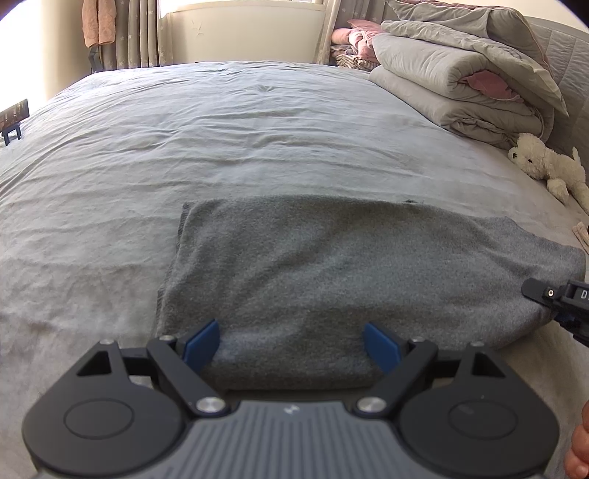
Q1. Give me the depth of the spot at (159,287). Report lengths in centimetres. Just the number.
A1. 18.2

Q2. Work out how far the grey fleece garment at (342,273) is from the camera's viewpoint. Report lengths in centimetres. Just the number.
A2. 18.8

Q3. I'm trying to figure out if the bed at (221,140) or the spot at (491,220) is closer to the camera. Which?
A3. spot at (491,220)

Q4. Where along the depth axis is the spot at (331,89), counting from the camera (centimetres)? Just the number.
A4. 68.2

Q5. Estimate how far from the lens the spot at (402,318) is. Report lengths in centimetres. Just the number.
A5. 16.0

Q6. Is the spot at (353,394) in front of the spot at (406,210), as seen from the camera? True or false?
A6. True

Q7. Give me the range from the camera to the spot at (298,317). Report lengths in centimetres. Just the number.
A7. 15.6

